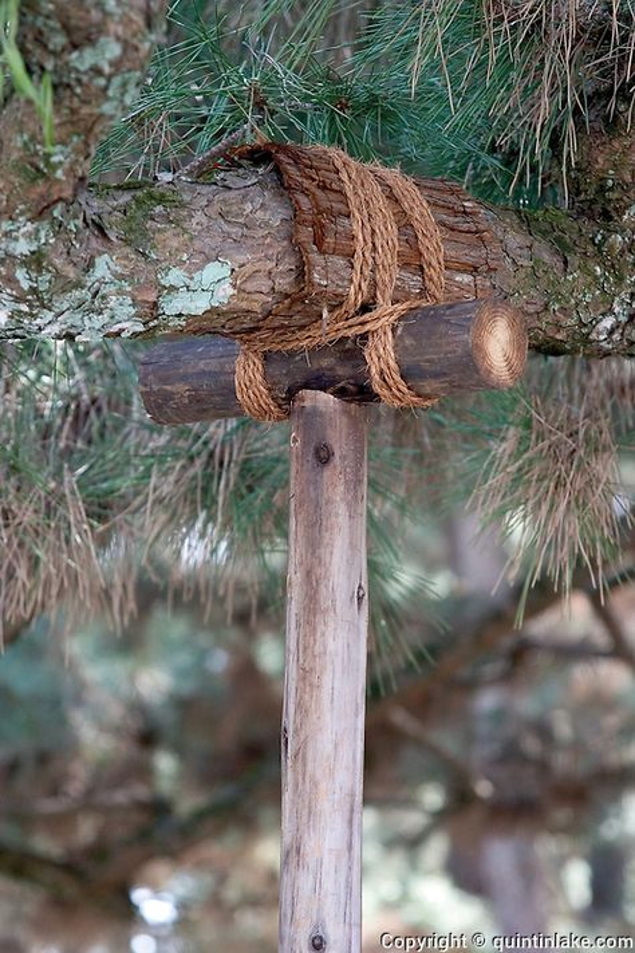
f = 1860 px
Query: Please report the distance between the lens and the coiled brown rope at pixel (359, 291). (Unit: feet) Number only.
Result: 5.5
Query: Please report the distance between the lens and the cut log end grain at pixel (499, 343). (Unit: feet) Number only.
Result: 5.4
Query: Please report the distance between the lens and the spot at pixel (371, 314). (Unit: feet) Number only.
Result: 5.5
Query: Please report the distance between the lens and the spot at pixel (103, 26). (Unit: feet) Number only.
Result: 4.6
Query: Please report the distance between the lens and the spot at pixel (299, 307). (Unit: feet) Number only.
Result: 5.5
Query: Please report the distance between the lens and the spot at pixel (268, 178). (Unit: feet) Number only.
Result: 5.5
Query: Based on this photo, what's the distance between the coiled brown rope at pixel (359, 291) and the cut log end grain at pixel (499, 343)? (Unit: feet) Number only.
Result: 0.4
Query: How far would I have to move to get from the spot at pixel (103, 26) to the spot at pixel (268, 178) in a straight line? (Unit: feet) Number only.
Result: 1.0
